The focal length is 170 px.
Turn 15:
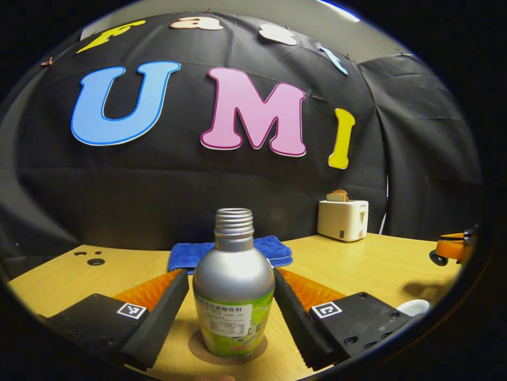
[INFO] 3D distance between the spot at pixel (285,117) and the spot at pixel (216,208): 363 mm
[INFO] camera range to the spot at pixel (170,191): 378 mm
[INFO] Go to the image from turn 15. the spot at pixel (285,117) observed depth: 462 mm
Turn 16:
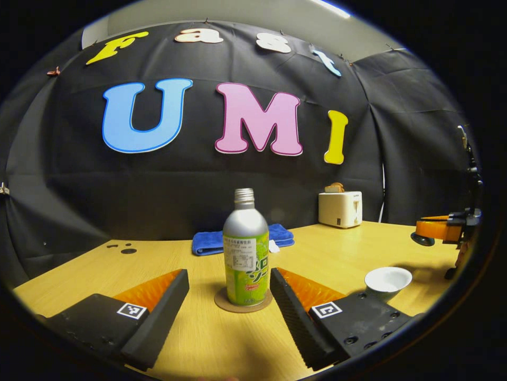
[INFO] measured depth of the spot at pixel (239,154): 527 mm
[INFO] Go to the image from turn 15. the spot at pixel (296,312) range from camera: 74 mm
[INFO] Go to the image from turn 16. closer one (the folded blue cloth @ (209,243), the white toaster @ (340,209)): The folded blue cloth
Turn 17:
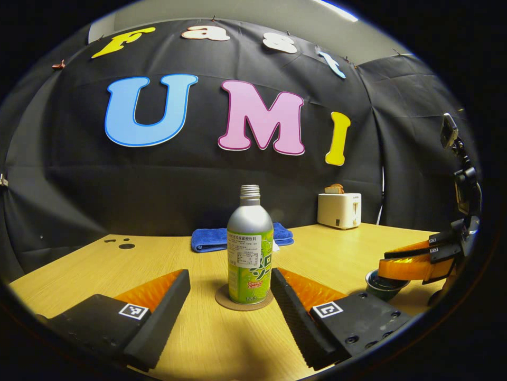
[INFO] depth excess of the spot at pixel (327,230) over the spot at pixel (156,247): 224 mm
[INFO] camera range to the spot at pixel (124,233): 439 mm
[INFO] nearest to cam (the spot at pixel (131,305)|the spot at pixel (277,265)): The spot at pixel (131,305)
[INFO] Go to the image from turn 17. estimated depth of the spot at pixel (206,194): 517 mm
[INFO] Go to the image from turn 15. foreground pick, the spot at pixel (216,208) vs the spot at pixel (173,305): The spot at pixel (173,305)
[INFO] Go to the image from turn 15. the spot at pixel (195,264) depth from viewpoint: 316 mm
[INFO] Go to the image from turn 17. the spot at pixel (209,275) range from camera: 288 mm
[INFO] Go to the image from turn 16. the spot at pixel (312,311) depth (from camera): 67 mm
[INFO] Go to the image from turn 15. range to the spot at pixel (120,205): 326 mm
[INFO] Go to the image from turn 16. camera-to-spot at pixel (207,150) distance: 485 mm
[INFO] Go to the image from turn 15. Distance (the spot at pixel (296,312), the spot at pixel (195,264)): 303 mm
